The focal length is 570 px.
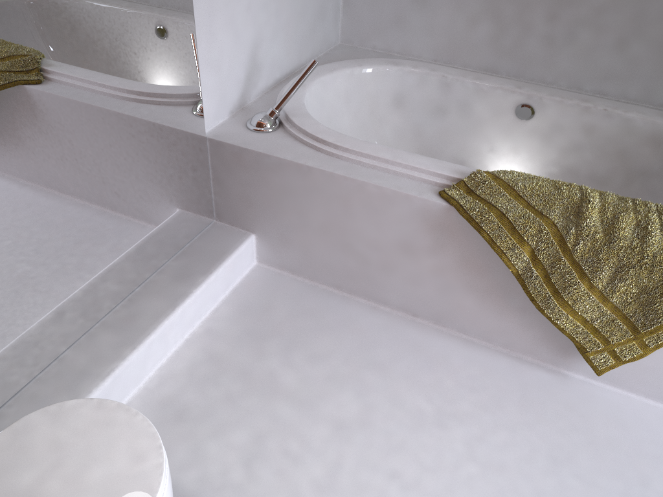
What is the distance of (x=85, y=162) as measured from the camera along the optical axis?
4.54 ft

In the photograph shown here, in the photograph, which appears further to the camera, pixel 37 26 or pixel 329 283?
pixel 329 283

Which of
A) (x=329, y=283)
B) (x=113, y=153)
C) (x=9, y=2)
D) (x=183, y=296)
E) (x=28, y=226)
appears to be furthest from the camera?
(x=329, y=283)

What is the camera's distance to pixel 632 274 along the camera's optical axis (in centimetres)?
142

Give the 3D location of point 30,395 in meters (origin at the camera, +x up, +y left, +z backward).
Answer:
(-0.36, 0.74, -1.41)

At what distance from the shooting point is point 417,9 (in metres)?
2.36

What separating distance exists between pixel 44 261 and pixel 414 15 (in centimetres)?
175

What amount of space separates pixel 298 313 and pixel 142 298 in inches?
19.1

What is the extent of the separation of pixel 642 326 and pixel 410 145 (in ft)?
4.11

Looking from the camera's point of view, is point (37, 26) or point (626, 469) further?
point (626, 469)

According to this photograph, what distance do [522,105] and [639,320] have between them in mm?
1015

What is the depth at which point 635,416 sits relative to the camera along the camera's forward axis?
1597 mm

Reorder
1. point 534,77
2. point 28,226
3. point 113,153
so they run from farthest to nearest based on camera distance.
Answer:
1. point 534,77
2. point 113,153
3. point 28,226

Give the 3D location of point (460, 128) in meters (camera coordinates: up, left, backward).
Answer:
(0.49, -0.52, -2.34)

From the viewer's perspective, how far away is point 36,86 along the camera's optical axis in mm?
1196

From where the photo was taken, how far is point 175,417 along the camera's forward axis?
1527 millimetres

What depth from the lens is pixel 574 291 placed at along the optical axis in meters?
1.49

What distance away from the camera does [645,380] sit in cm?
161

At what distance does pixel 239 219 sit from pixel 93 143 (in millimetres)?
651

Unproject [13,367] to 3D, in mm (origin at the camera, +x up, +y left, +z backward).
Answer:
(-283, 758, -1368)

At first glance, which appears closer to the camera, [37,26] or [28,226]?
[37,26]

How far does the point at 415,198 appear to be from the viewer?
161 cm

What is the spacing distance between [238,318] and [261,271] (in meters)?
0.24
